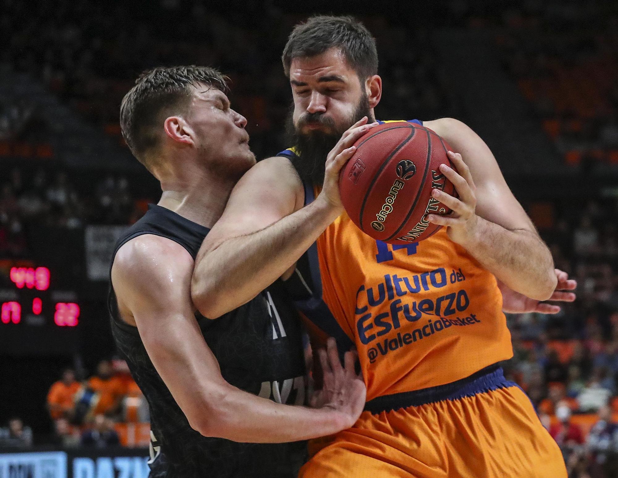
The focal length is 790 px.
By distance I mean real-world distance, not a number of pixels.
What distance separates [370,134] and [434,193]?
0.99ft

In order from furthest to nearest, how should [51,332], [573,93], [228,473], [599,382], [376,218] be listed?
[573,93], [599,382], [51,332], [228,473], [376,218]

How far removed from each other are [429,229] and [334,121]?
63 centimetres

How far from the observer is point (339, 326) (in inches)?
123

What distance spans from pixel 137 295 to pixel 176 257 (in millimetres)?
208

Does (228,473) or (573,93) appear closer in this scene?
(228,473)

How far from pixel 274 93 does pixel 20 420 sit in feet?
31.6

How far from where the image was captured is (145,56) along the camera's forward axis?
18.4 m

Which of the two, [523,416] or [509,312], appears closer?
[523,416]

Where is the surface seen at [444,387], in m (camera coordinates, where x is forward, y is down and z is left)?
(2.99, 0.57, -0.52)

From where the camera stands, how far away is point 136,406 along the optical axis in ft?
33.8

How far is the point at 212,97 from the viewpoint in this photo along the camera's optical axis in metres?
3.42

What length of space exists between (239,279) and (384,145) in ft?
2.25

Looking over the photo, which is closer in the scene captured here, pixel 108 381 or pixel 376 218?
pixel 376 218

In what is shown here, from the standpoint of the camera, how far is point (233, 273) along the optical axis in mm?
2750

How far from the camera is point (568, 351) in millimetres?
13500

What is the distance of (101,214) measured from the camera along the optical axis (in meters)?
12.7

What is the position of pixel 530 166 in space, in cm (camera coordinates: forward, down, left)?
(1828, -169, -513)

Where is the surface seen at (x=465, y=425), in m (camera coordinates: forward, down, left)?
(2.94, 0.70, -0.59)

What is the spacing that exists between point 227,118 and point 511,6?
21.9 m

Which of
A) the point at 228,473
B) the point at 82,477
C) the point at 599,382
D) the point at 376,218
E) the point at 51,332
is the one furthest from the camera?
the point at 599,382

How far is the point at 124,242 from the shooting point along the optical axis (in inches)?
122

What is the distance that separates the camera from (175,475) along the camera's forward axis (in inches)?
127
